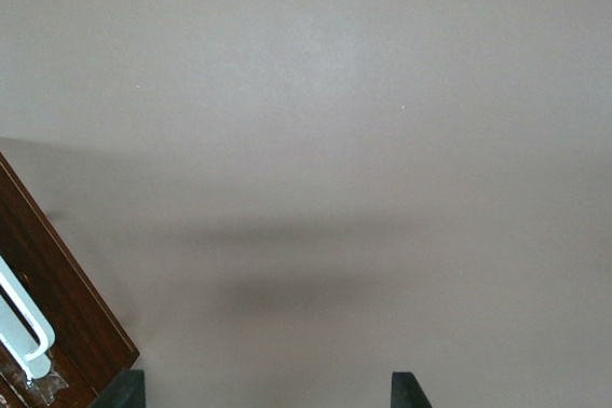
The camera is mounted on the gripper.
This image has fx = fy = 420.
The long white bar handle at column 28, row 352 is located thirty-eight centimetres from the end effector's fingertips.
